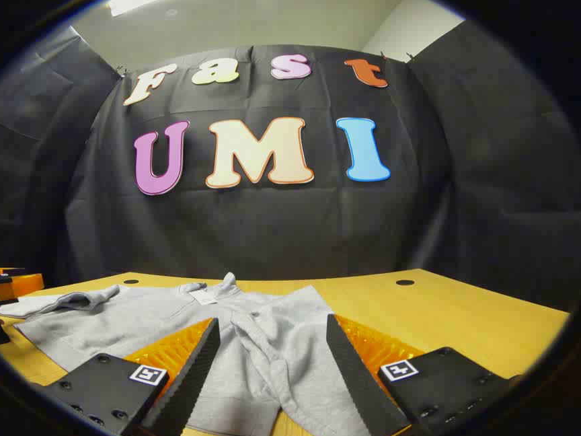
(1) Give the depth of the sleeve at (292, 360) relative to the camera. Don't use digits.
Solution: Twenty centimetres.
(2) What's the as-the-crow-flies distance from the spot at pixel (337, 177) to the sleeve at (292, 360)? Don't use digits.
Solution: Sixty-three centimetres.
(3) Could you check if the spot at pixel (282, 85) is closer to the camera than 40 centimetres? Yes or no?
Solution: No.
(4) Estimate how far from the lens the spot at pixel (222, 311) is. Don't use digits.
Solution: Thirty-seven centimetres.
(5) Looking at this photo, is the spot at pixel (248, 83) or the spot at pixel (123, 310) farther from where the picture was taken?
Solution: The spot at pixel (248, 83).
